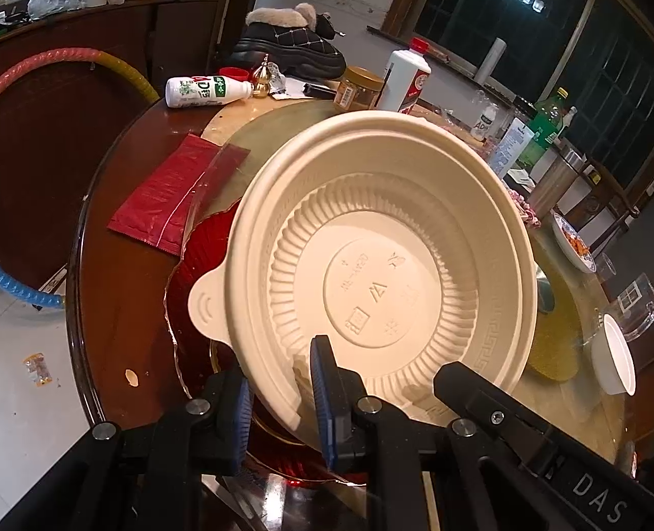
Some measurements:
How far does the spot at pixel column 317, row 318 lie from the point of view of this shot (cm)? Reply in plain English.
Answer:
14.3 cm, roughly.
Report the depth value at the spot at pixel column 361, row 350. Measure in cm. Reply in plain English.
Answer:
It's 14.8 cm away.
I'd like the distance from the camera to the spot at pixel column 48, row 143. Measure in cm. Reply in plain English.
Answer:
About 64.3 cm from the camera.
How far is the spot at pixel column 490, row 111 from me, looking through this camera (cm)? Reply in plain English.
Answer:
About 82.0 cm.
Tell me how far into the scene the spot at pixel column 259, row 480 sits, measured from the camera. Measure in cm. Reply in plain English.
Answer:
Its depth is about 15.1 cm.
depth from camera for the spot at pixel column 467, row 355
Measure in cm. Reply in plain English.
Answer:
Depth: 15.0 cm.
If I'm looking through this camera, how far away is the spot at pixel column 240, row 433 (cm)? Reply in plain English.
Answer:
The camera is 7.2 cm from the spot at pixel column 240, row 433.
